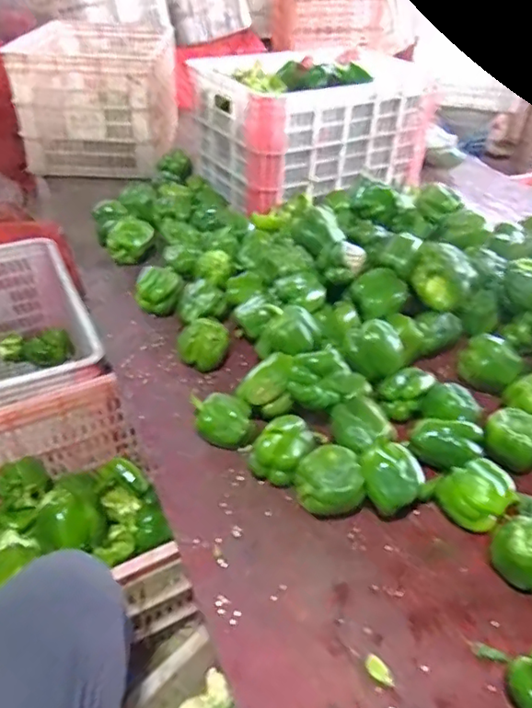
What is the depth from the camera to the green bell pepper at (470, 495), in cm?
66.0
